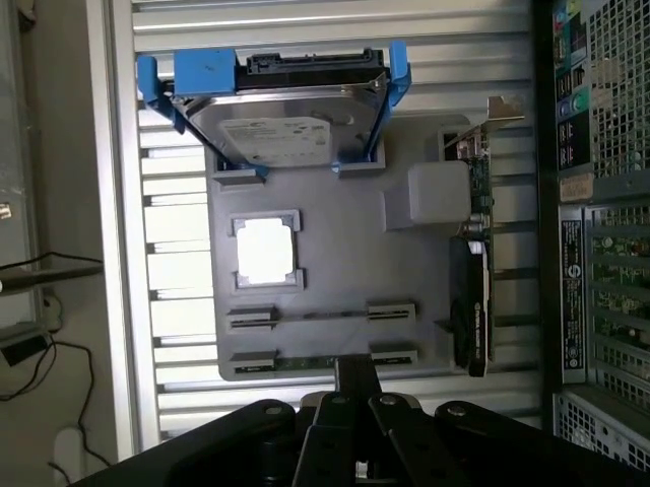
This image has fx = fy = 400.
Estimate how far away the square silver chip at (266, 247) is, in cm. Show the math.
Actual size ≈ 5.7 cm
Opposite edges: (265, 213), (269, 286)
Size in pixels = √((269 − 265)² + (286 − 213)²) = 73 px
Depth = focal length × actual size ÷ size in pixels = 400 × 5.7 ÷ 73 = 31.2 cm
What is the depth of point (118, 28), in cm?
33.0
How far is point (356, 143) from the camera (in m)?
0.26
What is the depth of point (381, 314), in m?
0.31
